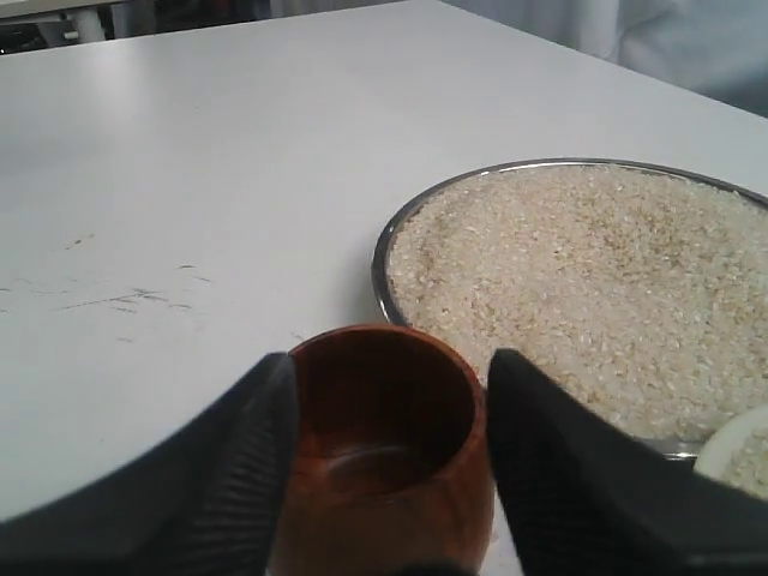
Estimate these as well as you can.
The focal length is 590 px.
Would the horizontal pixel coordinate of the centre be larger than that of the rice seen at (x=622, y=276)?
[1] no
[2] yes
[1] no
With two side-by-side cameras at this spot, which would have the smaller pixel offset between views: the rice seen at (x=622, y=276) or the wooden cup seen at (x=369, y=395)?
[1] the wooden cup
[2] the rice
[2] the rice
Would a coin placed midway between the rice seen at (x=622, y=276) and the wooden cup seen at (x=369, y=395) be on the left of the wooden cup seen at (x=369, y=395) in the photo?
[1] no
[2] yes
[1] no
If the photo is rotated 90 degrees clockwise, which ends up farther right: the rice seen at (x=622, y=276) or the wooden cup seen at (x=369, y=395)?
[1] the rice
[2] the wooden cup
[1] the rice
